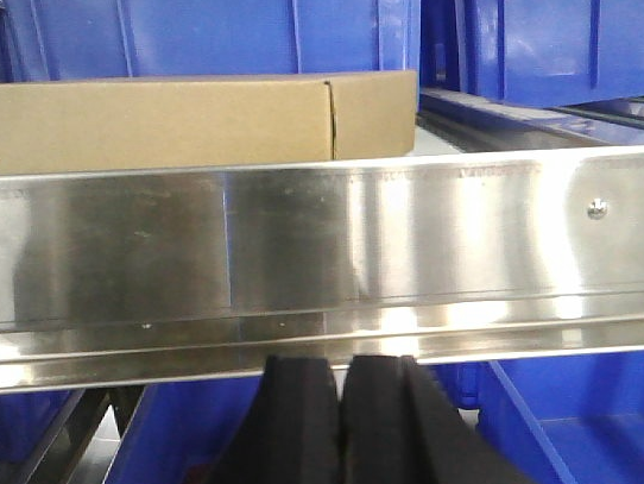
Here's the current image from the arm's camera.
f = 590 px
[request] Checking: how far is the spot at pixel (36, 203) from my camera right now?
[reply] 23.8 centimetres
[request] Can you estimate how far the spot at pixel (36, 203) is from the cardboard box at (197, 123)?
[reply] 8.8 centimetres
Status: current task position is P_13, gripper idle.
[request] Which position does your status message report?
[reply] P_13
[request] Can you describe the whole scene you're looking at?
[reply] A shiny metal panel runs across the view, with a plain brown cardboard box behind its top edge on the left. Blue plastic surfaces are visible behind it and below it. Dark, blurry gripper fingers reach up from the bottom of the view.
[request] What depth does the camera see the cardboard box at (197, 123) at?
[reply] 29.4 centimetres
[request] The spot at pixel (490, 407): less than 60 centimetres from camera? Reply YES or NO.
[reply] NO
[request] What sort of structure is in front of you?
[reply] A shiny metal frame or conveyor
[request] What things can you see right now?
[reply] I can see a brown cardboard box, a shiny metal panel, blue plastic surfaces and dark gripper fingers.
